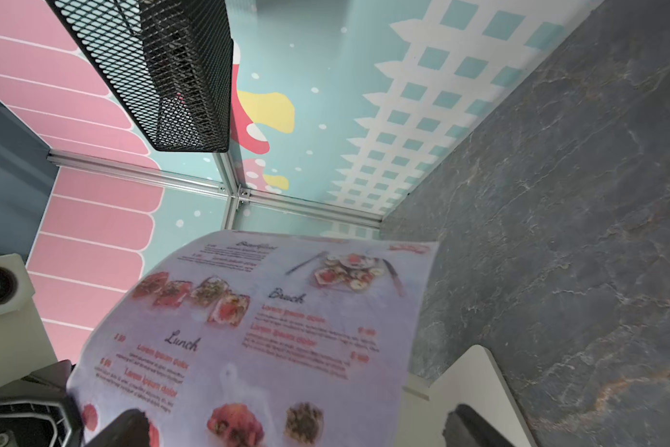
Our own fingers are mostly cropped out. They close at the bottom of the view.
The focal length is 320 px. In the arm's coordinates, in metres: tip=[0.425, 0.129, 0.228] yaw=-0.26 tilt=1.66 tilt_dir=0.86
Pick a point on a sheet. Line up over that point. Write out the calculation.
Sheet: pixel (283, 343)
Where the gripper would land: (302, 434)
Gap right in the image ≈ 0.018 m, ignoring height (the point only appears left of the landing spot because of the viewpoint)
Gap up in the image ≈ 0.019 m
Image right, in the arm's axes = (cos(yaw), sin(yaw)) = (cos(-0.26), sin(-0.26)) = (0.966, -0.257)
Image up, in the arm's axes = (-sin(yaw), cos(yaw)) = (0.257, 0.966)
Move = gap right · image right + gap up · image up = 0.018 · (0.966, -0.257) + 0.019 · (0.257, 0.966) = (0.022, 0.014) m
Target = tip + move = (0.425, 0.129) + (0.022, 0.014) = (0.447, 0.143) m
Length of the move = √(0.022² + 0.014²) = 0.026 m
Already lined up (within 0.02 m)? 0.026 ≥ 0.02, so no
